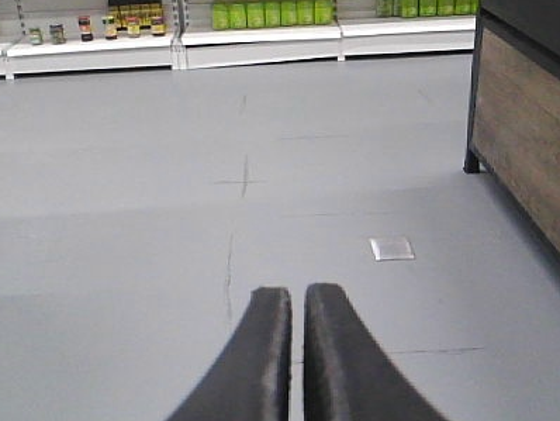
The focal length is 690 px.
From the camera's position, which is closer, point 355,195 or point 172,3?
point 355,195

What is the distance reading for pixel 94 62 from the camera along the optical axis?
387.1 centimetres

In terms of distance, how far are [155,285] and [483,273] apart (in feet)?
2.905

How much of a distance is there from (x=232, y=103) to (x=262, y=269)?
152.8 cm

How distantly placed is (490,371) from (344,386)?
1554 millimetres

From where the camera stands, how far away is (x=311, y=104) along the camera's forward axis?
3.237 meters

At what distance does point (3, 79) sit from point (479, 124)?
2.749m

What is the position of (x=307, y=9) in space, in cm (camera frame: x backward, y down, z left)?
(-395.4, -116.2, -15.6)

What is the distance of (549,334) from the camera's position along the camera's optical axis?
163.7cm

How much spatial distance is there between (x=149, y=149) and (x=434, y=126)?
3.868 feet

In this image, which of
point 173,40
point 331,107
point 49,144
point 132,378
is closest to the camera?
point 132,378

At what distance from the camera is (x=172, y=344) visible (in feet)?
5.535

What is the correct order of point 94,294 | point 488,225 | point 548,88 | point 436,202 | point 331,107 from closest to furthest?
1. point 548,88
2. point 94,294
3. point 488,225
4. point 436,202
5. point 331,107

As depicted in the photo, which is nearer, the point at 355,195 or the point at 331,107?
the point at 355,195

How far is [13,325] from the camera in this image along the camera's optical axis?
5.867ft

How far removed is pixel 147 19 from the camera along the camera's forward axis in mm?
3895

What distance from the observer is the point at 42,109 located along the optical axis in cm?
337.6

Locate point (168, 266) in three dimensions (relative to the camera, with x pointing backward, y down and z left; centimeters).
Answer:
(-200.1, 15.9, 31.9)

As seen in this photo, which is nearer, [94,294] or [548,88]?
[548,88]

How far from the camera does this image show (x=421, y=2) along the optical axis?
3982mm

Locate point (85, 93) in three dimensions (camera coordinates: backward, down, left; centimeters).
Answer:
(-358.1, -60.3, 100.5)

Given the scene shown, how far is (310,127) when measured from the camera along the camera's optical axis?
2.971 m

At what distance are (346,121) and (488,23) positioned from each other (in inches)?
38.66
